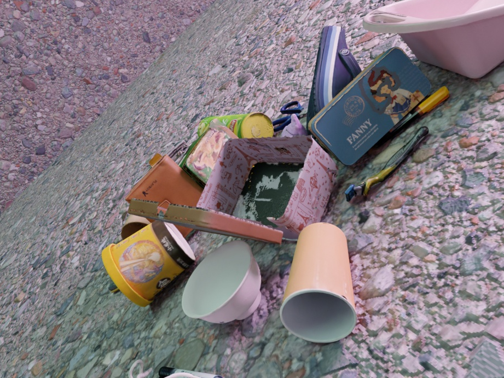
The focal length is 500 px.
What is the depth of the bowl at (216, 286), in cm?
65.7
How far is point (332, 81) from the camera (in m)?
0.794
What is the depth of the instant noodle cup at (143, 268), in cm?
83.7
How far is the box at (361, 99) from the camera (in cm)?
71.9
